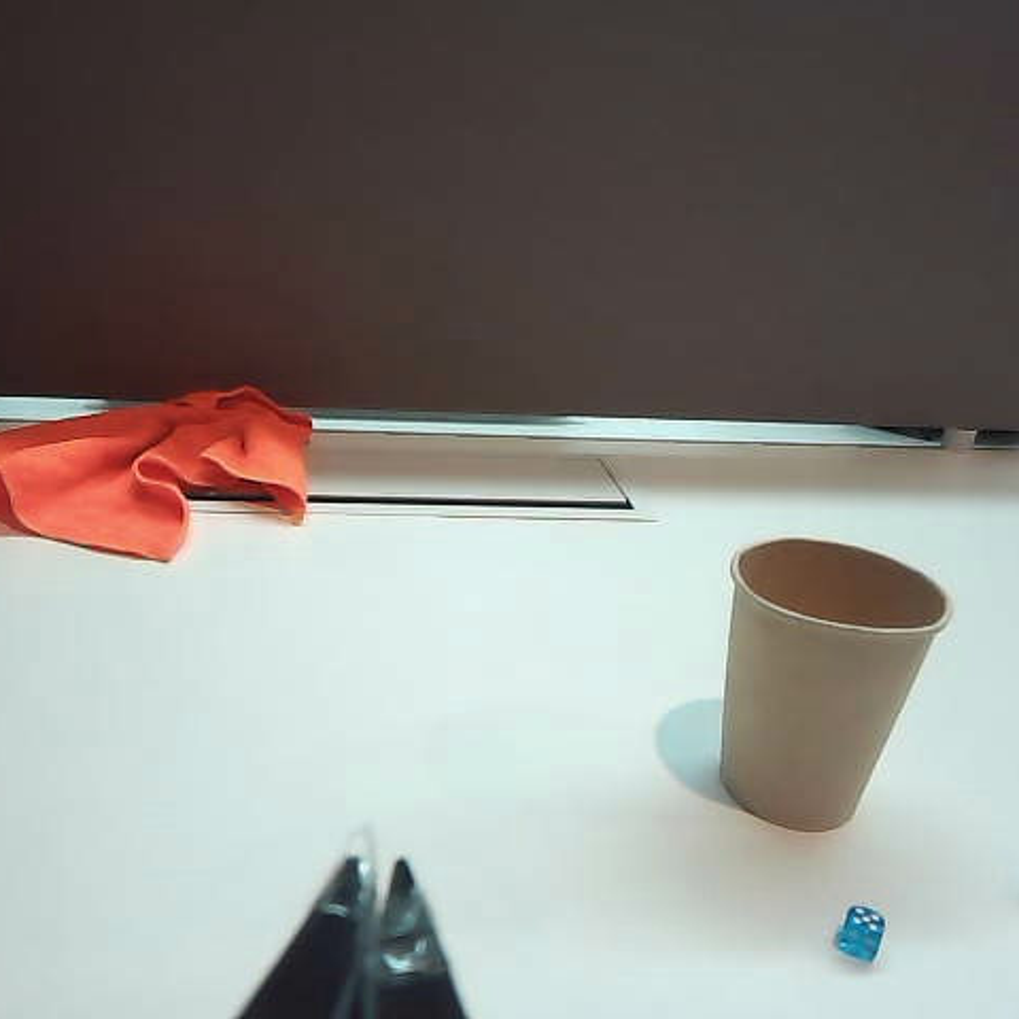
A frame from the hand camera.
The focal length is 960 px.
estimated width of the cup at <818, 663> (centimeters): 6
